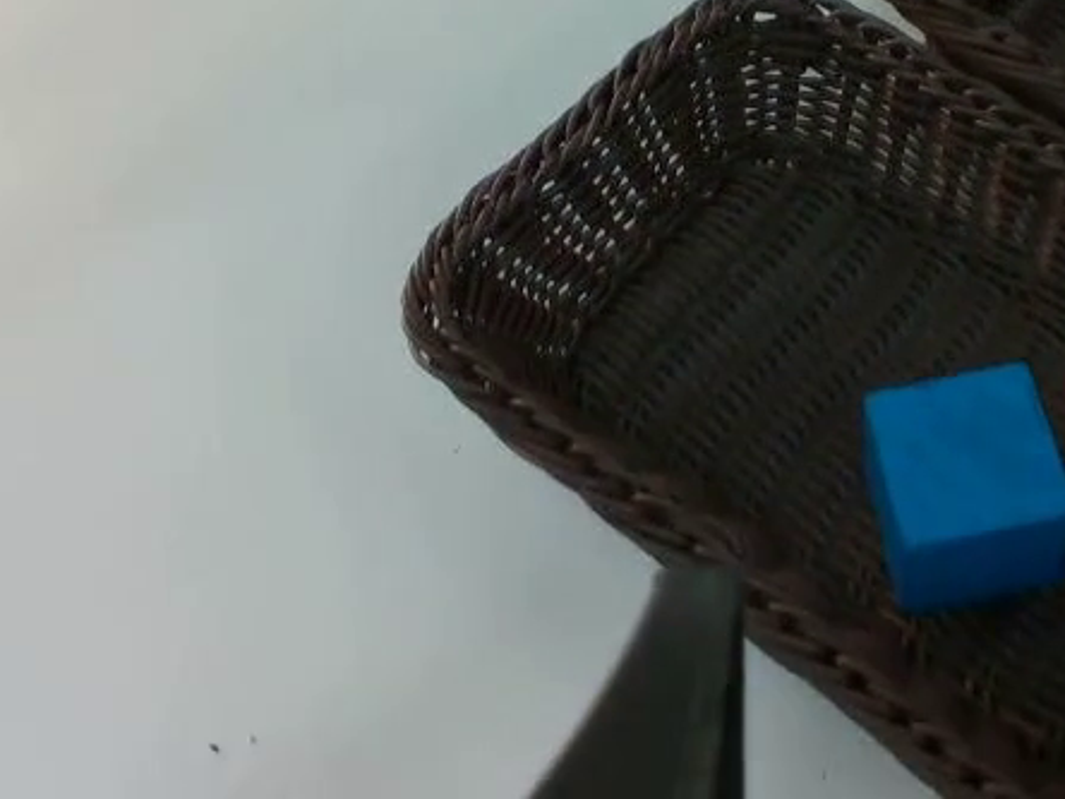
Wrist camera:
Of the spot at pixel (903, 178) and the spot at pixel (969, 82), the spot at pixel (969, 82) is higher.
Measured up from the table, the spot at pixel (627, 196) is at 3.2 cm.
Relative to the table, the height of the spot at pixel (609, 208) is 3.3 cm.
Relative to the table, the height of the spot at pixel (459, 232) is 6.4 cm.
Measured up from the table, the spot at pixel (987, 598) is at 1.8 cm.
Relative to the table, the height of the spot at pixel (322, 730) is 0.0 cm.
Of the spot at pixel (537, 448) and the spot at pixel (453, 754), the spot at pixel (537, 448) is higher.
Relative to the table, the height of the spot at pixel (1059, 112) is 6.6 cm.
